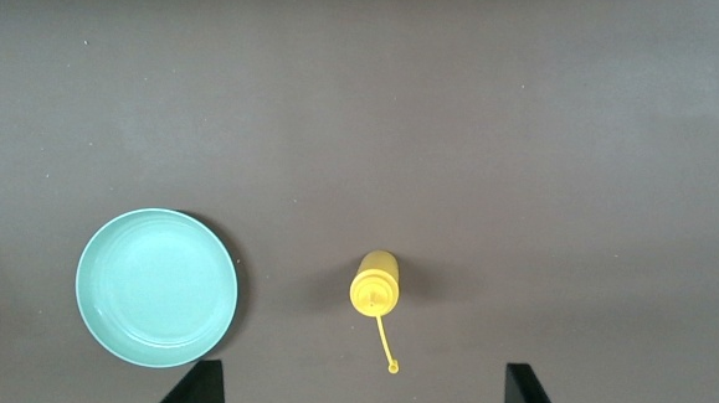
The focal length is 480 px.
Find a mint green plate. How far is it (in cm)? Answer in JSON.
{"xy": [155, 284], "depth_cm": 60.3}
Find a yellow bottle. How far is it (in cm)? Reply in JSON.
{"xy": [374, 287], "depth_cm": 45.8}
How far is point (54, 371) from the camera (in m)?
0.618
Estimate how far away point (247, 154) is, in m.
0.601
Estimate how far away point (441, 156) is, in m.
0.601
